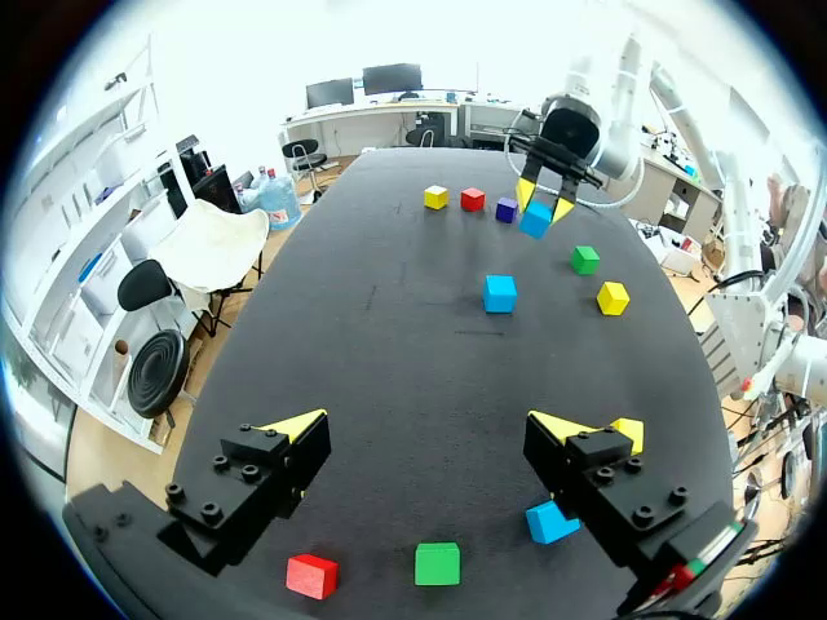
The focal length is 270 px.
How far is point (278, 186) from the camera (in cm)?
159.8
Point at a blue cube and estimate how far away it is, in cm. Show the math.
Position in the image: (500, 289)
Edge pixels: (500, 275), (500, 313)
Size in pixels = 313 - 275 = 38 px
Real size ≈ 4.2 cm
Distance from the camera = focal length · real size / size in pixels = 270 · 4.2 / 38 = 29.8 cm
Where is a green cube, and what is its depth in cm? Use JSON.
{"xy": [584, 257], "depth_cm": 32.2}
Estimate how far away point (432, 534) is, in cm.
16.1
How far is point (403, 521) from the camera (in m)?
0.169
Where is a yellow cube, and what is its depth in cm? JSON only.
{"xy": [613, 297], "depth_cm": 27.5}
